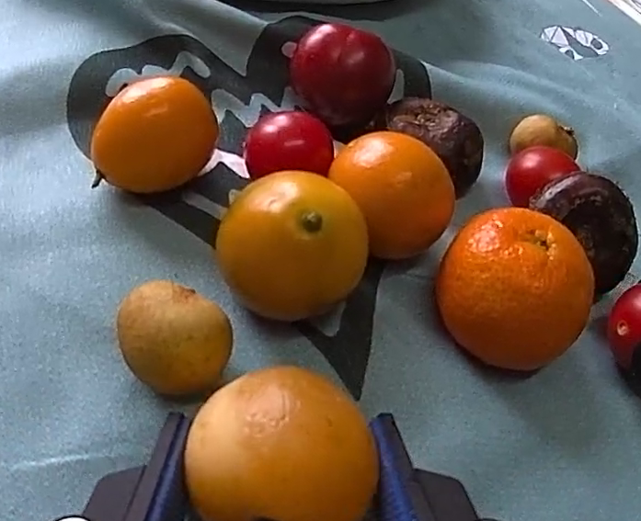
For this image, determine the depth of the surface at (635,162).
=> 23.9 centimeters
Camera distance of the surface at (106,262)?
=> 14.8 centimeters
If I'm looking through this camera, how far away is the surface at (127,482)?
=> 9.0 centimeters
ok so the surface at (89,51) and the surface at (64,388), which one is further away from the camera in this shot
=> the surface at (89,51)
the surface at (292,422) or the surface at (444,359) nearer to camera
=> the surface at (292,422)
